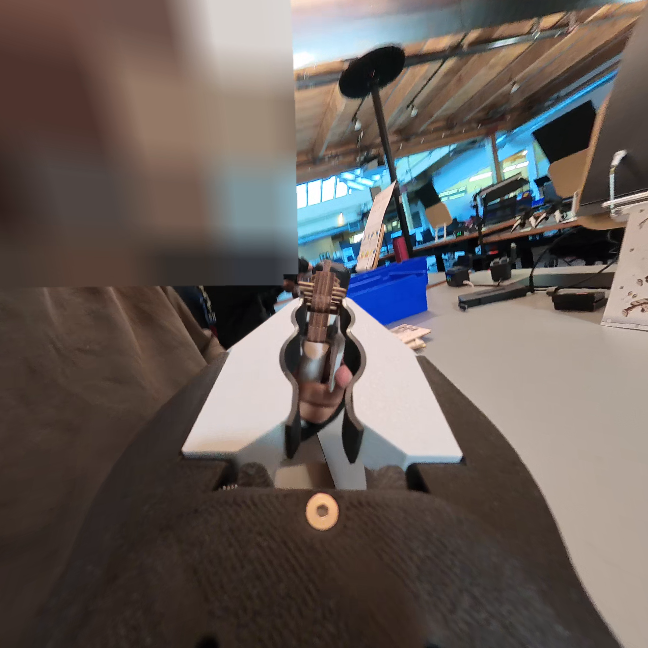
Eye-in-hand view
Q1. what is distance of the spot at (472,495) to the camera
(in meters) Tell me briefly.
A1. Looks like 0.056 m.

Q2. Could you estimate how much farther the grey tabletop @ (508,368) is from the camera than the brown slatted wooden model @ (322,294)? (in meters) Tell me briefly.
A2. Looks like 0.210 m.

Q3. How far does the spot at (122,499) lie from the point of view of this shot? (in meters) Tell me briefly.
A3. About 0.055 m from the camera.

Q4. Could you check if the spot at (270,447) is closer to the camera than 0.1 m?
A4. yes

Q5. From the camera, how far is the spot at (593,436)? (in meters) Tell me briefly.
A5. 0.220 m, roughly.

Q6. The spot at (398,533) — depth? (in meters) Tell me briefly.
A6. Close to 0.047 m.

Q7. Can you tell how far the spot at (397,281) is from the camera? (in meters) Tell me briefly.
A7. I'd estimate 0.674 m.

